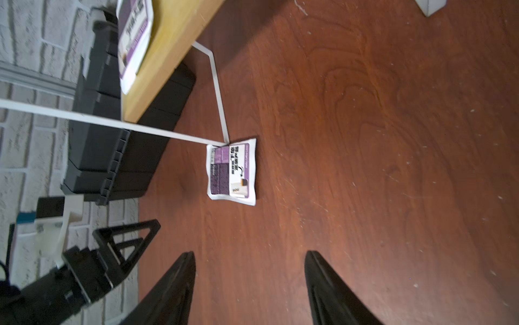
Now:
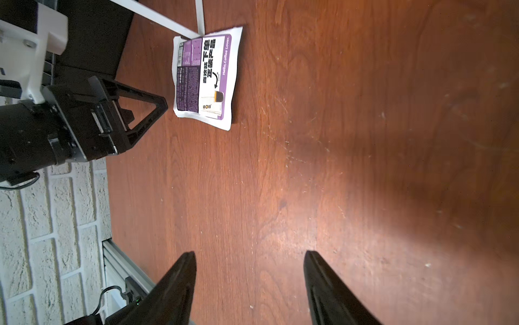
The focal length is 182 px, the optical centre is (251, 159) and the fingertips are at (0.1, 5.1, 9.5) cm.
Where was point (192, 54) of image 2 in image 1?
[222, 156]
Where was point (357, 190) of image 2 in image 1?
[353, 236]
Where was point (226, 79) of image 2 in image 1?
[248, 170]
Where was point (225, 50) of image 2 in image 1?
[246, 152]
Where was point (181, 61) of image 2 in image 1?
[214, 160]
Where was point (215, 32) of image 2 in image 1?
[237, 142]
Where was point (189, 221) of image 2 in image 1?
[225, 291]
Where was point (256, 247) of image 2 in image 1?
[289, 303]
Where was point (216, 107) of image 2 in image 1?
[243, 189]
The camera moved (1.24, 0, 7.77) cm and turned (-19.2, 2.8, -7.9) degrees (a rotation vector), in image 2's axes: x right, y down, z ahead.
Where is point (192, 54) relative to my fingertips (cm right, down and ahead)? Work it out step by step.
Same point in image 1: (222, 156)
Lens distortion: small, but non-square pixels can throw off triangulation
Estimated depth ≈ 21.6 cm
Right of the camera ≈ -6.9 cm
Down from the camera ≈ -11.6 cm
Offset = (right, down, depth) − fingertips = (-6.9, -11.6, 21.6) − (0.1, 5.1, 9.5) = (-7.0, -16.7, 12.1) cm
Is that point where the fingertips would close? no
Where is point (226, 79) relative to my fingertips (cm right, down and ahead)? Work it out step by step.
Same point in image 1: (248, 170)
Lens distortion: small, but non-square pixels can throw off triangulation
Estimated depth ≈ 18.9 cm
Right of the camera ≈ -2.5 cm
Down from the camera ≈ -7.7 cm
Offset = (right, down, depth) − fingertips = (-2.5, -7.7, 18.9) − (0.1, 5.1, 9.5) = (-2.6, -12.8, 9.4) cm
Is that point where the fingertips would close? no
